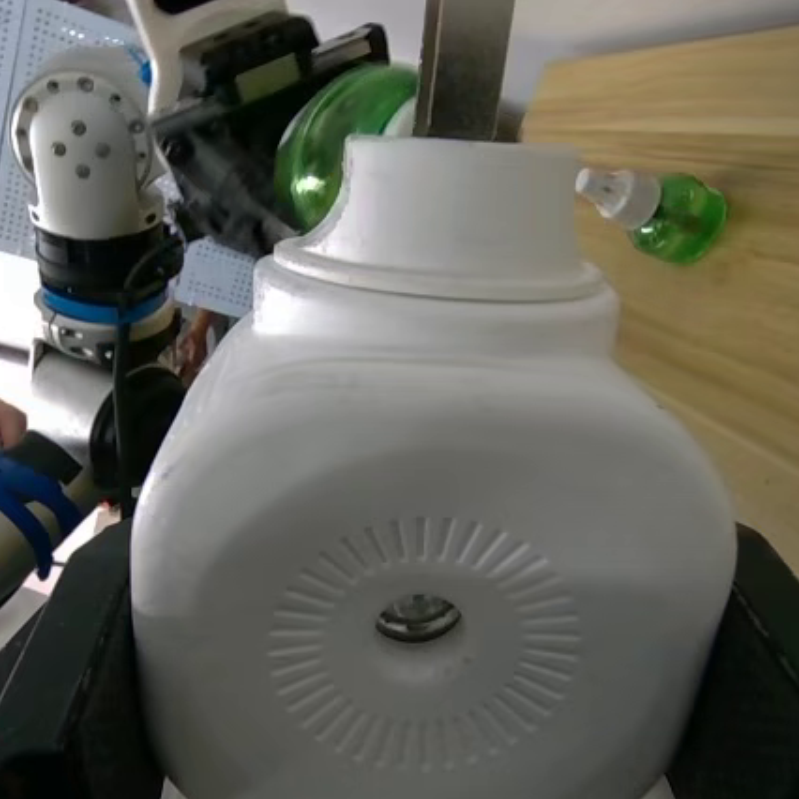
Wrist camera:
Prompt: Looking at this picture, how long is the bottle near column 674, row 216?
Response: close to 0.06 m

Prompt: What does the bottle near column 674, row 216 measure across?
Response: 0.04 m

Prompt: Roughly how far is the bottle near column 674, row 216 from the white cap near column 623, row 197 in the actual scene?
Response: approx 0.03 m

Prompt: What's the camera depth reading for the bottle near column 674, row 216?
Response: About 0.39 m from the camera.

Prompt: Find the distance between the white cap near column 623, row 197 and the camera.
Response: Looks like 0.39 m.

